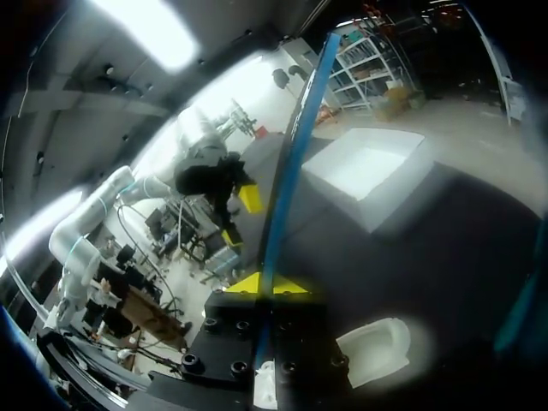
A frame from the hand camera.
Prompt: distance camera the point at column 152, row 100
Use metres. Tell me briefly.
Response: Depth: 2.93 m.

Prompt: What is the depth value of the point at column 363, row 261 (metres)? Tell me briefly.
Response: 0.33 m from the camera.

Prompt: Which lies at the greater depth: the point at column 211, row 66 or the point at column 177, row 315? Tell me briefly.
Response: The point at column 211, row 66, I'd say.

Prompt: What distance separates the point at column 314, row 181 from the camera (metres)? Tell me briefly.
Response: Looks like 0.60 m.

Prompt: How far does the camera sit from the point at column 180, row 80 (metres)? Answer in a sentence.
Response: It's roughly 3.18 m from the lens.

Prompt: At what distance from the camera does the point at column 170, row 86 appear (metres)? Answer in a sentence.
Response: That's 3.14 m.

